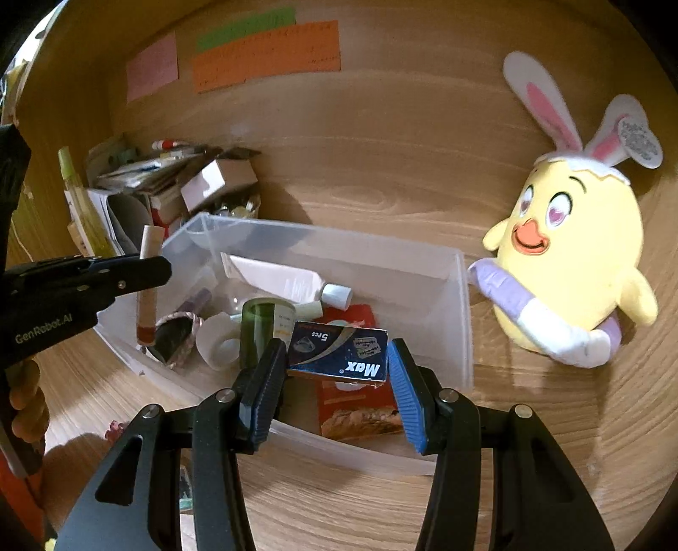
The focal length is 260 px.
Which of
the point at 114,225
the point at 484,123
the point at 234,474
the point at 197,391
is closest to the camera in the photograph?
the point at 234,474

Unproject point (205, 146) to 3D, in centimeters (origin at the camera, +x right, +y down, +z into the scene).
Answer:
(-18.4, -19.4, 30.5)

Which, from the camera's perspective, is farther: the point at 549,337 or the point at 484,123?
the point at 484,123

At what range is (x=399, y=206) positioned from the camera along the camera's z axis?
0.293m

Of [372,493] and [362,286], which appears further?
[362,286]

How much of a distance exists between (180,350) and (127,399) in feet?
0.258

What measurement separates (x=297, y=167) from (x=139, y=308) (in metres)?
0.240

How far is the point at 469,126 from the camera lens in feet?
0.677

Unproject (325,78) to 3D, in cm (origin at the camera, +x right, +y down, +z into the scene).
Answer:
(-1.0, -21.7, 21.7)

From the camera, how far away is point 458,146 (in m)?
0.224

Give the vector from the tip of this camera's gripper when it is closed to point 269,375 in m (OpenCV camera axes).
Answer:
(-0.025, -0.002, -0.039)

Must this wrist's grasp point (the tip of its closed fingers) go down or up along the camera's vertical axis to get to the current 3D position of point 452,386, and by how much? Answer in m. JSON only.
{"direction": "down", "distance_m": 0.019}

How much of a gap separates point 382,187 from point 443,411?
10.32 inches

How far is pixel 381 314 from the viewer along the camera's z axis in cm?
23.9

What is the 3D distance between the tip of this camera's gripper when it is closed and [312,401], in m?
0.074

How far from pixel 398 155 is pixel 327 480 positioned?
0.300 m

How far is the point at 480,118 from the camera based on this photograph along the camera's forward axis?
0.196 metres

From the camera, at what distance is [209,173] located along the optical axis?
0.255m

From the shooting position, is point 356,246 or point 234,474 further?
point 356,246

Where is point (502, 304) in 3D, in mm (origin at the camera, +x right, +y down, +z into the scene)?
(120, 16, 158)

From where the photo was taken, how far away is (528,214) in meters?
0.163

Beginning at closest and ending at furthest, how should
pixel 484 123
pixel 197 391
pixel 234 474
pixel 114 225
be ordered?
pixel 234 474 → pixel 197 391 → pixel 484 123 → pixel 114 225

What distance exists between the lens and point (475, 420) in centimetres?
6.1

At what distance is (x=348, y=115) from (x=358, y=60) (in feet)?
0.213

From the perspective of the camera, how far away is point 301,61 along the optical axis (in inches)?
8.21

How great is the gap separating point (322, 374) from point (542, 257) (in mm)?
168

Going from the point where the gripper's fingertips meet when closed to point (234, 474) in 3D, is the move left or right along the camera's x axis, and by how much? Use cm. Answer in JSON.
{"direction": "left", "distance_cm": 2.6}
